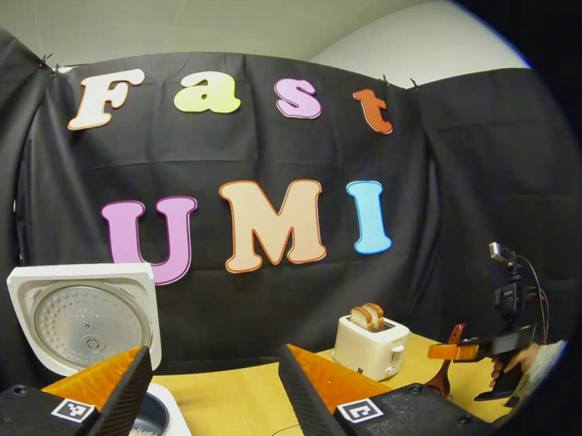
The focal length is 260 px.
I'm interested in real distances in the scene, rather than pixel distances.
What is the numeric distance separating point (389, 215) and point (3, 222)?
1247mm

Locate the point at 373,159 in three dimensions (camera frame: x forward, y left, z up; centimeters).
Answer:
(92.3, -32.9, 25.0)

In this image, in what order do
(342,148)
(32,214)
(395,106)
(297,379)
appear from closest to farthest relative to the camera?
1. (297,379)
2. (32,214)
3. (342,148)
4. (395,106)

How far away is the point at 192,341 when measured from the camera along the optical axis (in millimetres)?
640

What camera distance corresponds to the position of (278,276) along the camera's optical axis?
759 millimetres

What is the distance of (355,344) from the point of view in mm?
565

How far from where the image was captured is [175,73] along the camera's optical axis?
2.394 feet

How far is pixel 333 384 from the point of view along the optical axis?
9.4 cm

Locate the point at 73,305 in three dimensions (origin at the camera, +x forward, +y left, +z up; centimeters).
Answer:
(23.7, 29.6, -14.0)

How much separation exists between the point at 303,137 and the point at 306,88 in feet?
0.831

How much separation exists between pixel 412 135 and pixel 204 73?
887 millimetres

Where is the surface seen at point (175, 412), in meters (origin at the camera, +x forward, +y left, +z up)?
(0.235, 0.140, -0.324)

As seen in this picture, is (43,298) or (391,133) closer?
(43,298)

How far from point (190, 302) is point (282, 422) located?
0.463 m

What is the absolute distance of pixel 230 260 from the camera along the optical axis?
0.697m

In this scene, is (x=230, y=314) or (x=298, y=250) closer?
(x=230, y=314)

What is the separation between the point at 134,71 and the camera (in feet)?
2.232

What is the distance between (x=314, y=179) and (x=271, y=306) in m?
0.476

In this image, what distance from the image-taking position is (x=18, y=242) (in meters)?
0.409

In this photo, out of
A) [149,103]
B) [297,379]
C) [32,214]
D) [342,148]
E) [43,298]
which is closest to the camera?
[297,379]

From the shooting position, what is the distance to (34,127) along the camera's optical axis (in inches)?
18.27

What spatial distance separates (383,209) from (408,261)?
225 mm

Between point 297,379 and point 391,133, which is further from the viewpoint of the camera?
point 391,133
